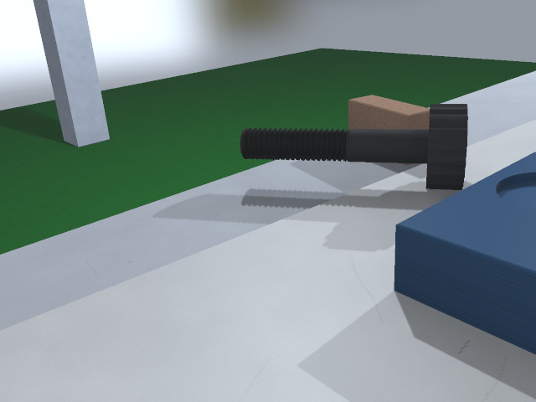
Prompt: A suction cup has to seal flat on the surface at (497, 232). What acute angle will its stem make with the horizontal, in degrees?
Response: 90

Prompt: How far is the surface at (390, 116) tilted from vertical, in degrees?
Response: 1

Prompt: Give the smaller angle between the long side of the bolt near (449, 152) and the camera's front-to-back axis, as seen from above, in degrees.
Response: 72

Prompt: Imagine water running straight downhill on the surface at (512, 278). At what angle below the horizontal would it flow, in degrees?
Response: 90

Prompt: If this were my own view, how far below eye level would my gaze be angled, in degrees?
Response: 23

